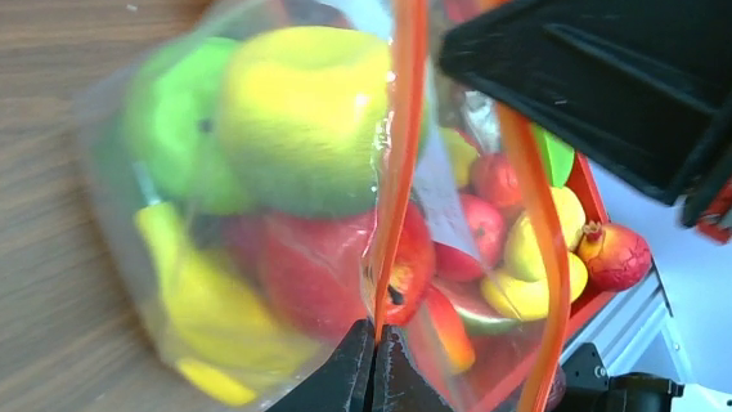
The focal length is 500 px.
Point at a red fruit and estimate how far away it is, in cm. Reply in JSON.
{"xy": [616, 255], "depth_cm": 46.8}
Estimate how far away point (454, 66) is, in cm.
15.0
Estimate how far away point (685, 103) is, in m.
0.12
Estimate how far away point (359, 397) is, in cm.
9.3
